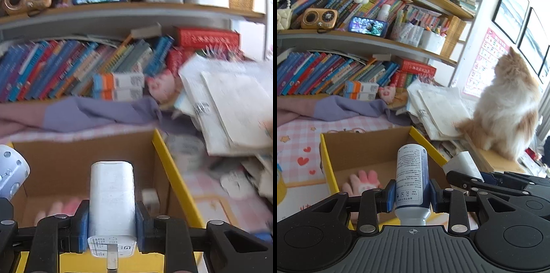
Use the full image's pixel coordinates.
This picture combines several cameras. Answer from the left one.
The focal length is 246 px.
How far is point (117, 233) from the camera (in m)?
0.107
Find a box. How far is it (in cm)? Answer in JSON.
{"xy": [179, 179], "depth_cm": 26.9}
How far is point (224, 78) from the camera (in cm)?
54.8
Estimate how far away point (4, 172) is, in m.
0.152
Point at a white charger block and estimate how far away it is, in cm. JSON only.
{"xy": [112, 202], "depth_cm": 11.9}
